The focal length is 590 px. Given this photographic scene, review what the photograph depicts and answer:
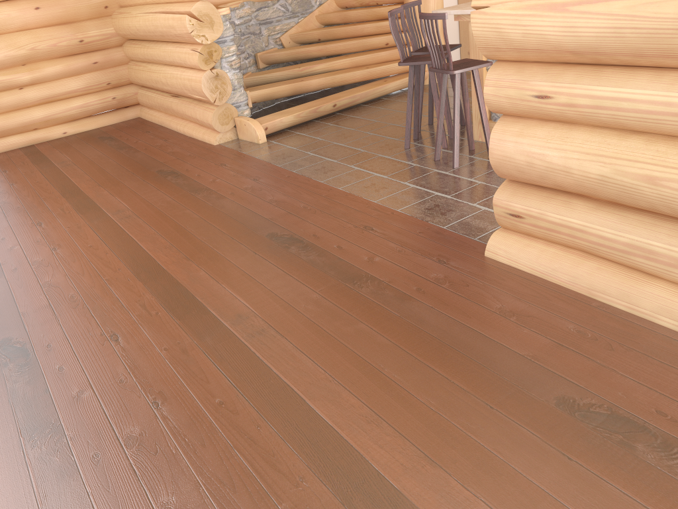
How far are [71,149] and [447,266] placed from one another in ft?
21.3

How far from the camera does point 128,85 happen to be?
9458 mm

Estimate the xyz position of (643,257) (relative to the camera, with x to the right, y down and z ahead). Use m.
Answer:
(1.52, 0.01, 2.94)

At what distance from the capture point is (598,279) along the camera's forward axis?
316cm

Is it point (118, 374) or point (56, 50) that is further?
point (56, 50)

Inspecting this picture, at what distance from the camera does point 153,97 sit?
8.89 metres

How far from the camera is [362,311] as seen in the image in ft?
11.1

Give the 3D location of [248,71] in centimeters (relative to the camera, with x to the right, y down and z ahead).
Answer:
(-130, -263, 845)

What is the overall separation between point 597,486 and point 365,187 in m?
3.46

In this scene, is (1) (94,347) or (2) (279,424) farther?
(1) (94,347)

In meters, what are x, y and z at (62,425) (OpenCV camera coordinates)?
(-1.35, 0.84, 2.87)

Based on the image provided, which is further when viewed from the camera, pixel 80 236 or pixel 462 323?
pixel 80 236

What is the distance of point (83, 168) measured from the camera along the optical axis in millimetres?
7211

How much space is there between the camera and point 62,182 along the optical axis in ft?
22.2

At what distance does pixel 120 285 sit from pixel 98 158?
4001 mm

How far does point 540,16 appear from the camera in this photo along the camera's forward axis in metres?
2.89

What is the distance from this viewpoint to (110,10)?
353 inches

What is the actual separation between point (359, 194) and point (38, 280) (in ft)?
8.62

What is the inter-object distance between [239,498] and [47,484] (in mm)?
892

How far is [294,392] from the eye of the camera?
2.84 meters

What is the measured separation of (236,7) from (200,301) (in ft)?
18.6

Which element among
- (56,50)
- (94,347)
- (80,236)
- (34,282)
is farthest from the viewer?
(56,50)

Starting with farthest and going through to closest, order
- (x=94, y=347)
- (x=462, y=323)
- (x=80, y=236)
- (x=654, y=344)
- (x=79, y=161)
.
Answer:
(x=79, y=161) > (x=80, y=236) > (x=94, y=347) > (x=462, y=323) > (x=654, y=344)
